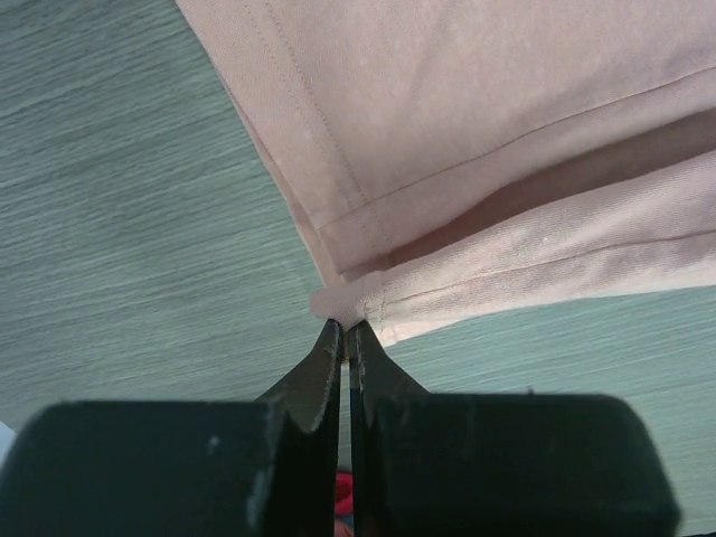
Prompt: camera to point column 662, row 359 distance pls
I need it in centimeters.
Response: about 25.8 centimeters

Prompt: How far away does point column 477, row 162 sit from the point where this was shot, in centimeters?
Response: about 18.3 centimeters

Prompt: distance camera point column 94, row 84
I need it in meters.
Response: about 0.163 meters

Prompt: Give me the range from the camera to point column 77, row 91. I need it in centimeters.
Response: about 16.4 centimeters

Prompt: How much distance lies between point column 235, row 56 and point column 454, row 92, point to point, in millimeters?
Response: about 83 millimeters

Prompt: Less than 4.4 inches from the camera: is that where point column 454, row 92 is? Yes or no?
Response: no

